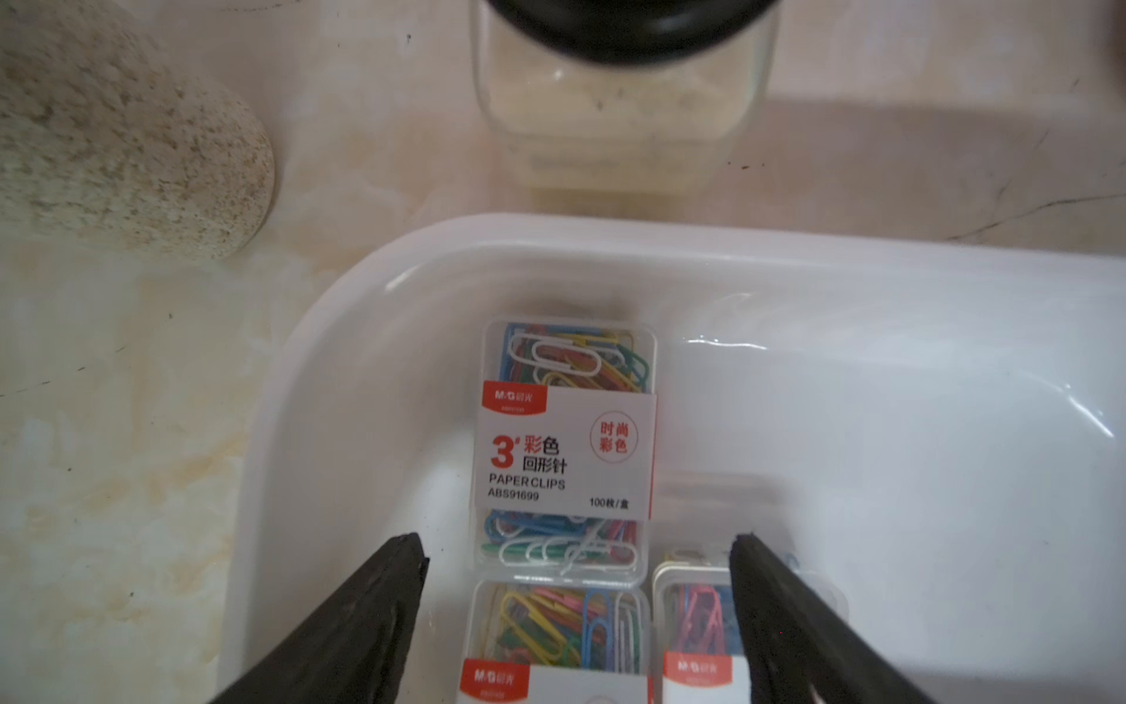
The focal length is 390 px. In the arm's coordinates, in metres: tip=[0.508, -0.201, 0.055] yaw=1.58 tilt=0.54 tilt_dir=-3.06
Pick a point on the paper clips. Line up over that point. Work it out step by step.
Paper clips: pixel (566, 450)
Spot straight below the gripper: (568, 541)
Error right in the picture ≈ 0.000 m
Error up in the picture ≈ 0.023 m
Picture right, in the arm's axes = (cos(yaw), sin(yaw)) = (cos(1.58), sin(1.58)) = (-0.009, 1.000)
Picture up, in the arm's axes = (-sin(yaw), cos(yaw)) = (-1.000, -0.009)
Move = error right · picture right + error up · picture up = 0.000 · (-0.009, 1.000) + 0.023 · (-1.000, -0.009) = (-0.023, 0.000) m
New position = tip + move = (0.508, -0.201) + (-0.023, 0.000) = (0.485, -0.201) m
Distance to move = √((-0.023)² + 0.000²) = 0.023 m
Lined up before the move (within 0.02 m)? 0.023 ≥ 0.02, so no
